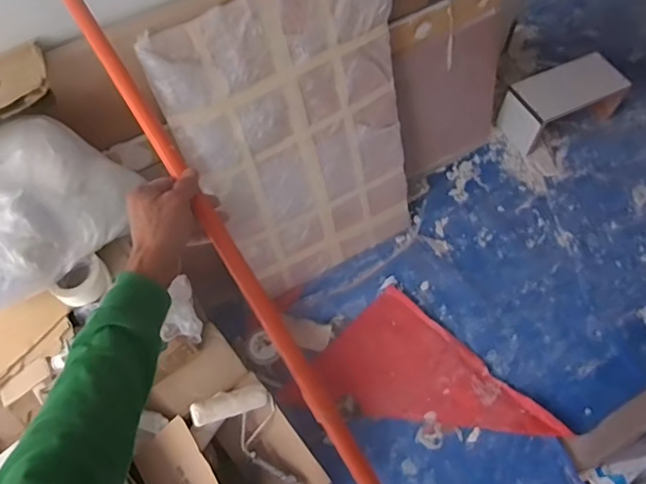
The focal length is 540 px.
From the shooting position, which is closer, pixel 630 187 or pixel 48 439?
pixel 48 439

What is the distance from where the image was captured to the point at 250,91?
50.06 inches

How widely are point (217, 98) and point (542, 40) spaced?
5.517 ft

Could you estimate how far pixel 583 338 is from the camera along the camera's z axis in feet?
5.439

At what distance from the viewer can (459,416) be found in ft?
5.055

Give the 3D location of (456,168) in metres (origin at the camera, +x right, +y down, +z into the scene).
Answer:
(0.477, -0.263, 1.959)

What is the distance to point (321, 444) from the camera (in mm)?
1461

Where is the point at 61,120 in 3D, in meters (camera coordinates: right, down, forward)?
(-0.550, -0.254, 1.117)

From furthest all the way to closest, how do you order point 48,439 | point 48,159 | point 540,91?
point 540,91, point 48,159, point 48,439

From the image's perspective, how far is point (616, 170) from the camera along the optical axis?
196.0cm

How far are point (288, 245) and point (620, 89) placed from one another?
122.2 cm

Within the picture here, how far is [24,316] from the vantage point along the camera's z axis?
47.69 inches

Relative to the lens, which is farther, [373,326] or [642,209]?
[642,209]

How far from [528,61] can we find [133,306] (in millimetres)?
2086

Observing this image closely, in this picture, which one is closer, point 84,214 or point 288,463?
point 84,214

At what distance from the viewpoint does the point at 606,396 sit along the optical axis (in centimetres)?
157.1

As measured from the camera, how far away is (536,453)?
1470 millimetres

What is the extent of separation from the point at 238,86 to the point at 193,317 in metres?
0.541

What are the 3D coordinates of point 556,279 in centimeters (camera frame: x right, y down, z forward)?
(74.7, 12.2, 175.4)

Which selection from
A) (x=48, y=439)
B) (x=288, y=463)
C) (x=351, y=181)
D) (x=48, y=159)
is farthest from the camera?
(x=351, y=181)

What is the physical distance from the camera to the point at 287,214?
5.043ft

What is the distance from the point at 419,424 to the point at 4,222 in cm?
115.2

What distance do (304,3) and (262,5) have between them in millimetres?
103
